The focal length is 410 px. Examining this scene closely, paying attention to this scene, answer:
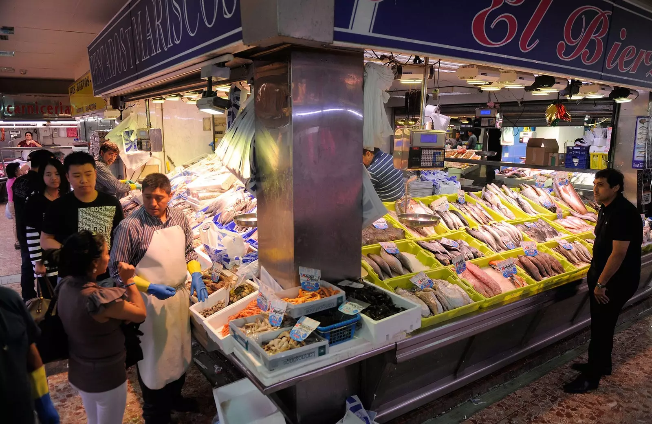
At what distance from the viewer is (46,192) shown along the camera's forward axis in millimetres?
4621

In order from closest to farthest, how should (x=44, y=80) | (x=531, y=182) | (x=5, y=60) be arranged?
(x=531, y=182) → (x=5, y=60) → (x=44, y=80)

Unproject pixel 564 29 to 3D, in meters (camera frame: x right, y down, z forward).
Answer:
(2.34, -1.80, 4.00)

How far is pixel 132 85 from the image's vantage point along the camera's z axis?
5328 millimetres

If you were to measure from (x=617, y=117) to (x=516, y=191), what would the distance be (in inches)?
79.5

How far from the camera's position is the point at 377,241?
430 cm

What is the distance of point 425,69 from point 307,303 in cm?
237

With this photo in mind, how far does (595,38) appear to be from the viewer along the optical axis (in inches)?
172

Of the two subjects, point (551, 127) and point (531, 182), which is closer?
point (531, 182)

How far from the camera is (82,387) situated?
2.54 meters

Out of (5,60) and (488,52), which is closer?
(488,52)

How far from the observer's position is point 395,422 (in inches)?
135

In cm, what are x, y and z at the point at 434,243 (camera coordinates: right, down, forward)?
(118, 34, 442)

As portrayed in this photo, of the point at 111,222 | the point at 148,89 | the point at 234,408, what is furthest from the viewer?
the point at 148,89

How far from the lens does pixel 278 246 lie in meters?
3.12

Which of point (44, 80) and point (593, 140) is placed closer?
point (593, 140)

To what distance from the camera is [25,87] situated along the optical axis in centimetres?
1309

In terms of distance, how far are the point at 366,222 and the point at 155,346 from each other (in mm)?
1959

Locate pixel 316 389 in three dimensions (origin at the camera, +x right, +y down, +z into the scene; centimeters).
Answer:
(-7, 130, 298)

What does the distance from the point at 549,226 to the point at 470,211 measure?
1006 millimetres

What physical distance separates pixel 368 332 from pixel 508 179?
7.16 metres

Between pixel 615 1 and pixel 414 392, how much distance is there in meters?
4.62

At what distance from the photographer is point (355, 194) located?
3178 mm
